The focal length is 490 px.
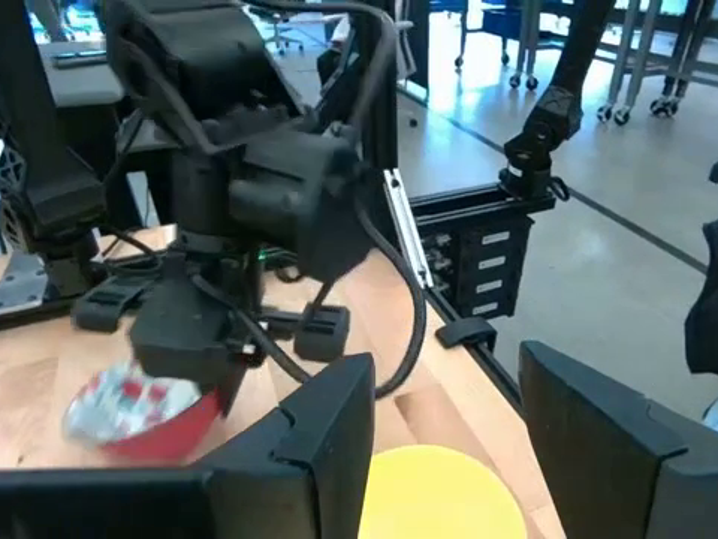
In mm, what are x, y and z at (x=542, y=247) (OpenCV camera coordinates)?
(834, -98, 2140)

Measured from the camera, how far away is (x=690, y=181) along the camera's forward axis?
2648mm

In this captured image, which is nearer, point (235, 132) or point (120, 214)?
point (235, 132)

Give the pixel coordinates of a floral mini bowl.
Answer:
[139,412]

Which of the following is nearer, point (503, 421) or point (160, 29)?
point (160, 29)

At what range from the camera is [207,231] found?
0.973 feet

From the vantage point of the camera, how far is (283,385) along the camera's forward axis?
1.458ft

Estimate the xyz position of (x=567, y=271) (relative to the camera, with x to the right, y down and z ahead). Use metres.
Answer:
(0.879, 0.010, 1.969)

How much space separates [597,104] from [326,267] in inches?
162.76

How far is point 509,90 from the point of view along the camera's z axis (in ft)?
14.138

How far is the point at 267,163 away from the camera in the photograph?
0.254 m

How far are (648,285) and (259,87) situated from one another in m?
1.998

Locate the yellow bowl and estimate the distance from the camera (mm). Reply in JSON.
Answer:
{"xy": [430, 487], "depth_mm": 328}

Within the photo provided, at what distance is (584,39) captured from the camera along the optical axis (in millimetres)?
592

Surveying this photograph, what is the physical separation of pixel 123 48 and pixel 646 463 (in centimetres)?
27.9

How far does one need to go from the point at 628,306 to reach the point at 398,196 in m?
1.541

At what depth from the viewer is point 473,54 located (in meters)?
4.587

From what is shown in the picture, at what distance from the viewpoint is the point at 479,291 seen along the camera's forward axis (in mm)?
729

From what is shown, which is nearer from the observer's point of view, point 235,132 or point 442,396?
point 235,132
